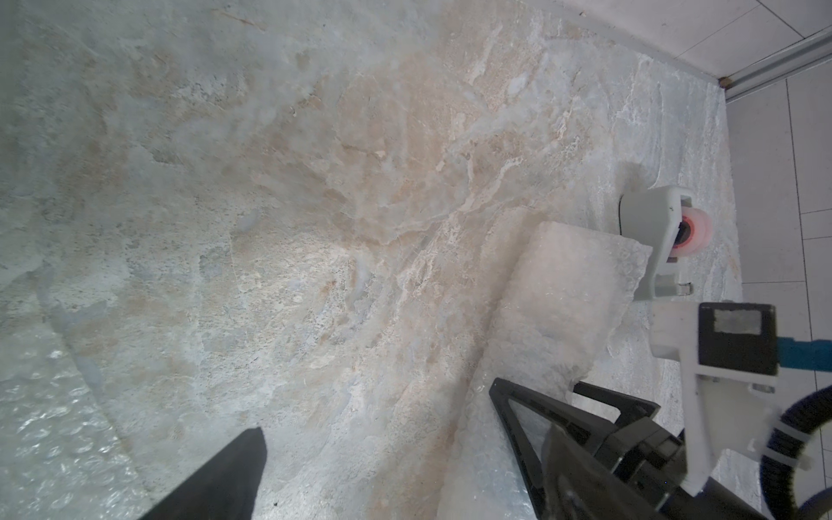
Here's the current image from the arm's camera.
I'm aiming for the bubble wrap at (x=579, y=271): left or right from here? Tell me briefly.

My answer: right.

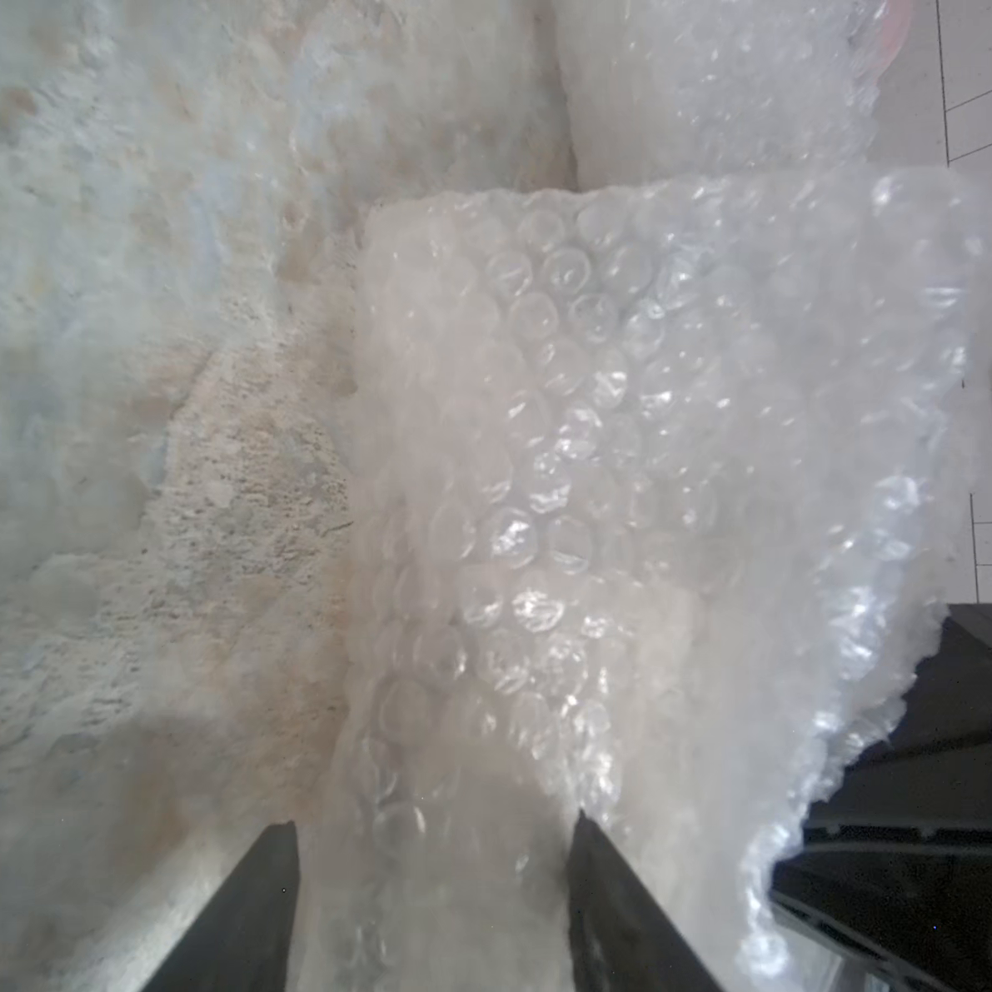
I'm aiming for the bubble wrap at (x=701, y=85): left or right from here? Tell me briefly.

My answer: right.

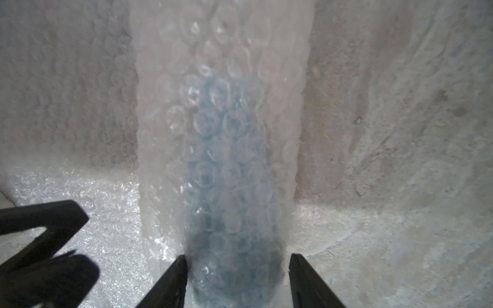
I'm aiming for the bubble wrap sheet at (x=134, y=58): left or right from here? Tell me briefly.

My answer: left.

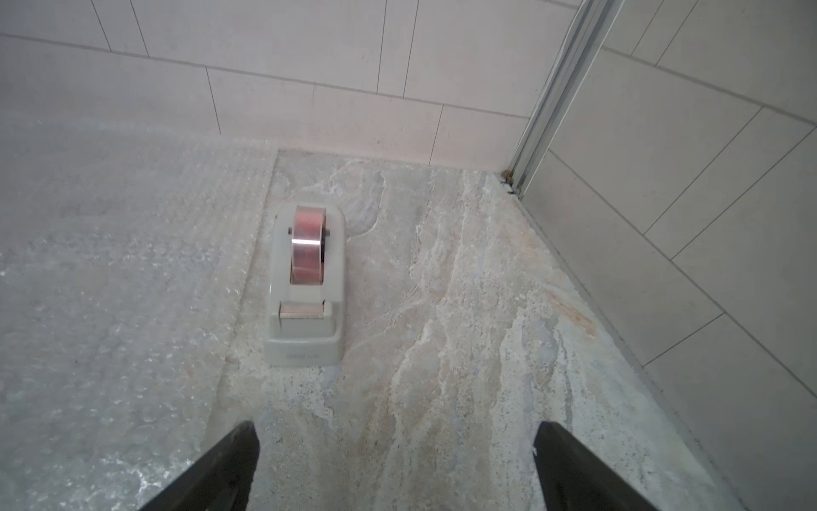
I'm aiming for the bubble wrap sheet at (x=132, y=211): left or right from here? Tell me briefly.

My answer: left.

